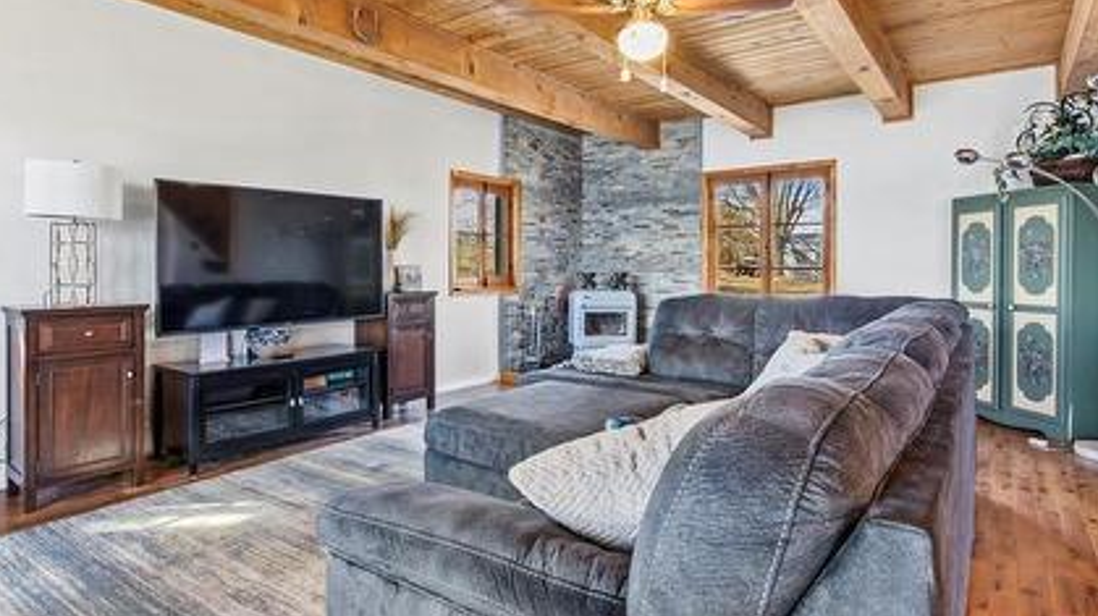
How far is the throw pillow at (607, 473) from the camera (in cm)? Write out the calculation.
Endpoints: (508, 474), (735, 400)
Physical size ≈ 43.4 cm
Apparent size = sqrt((735 - 508)^2 + (474 - 400)^2) = 239 px
Focal length ≈ 660 px
Distance from the camera = focal length * physical size / apparent size = 660 * 43.4 / 239 = 119.8 cm
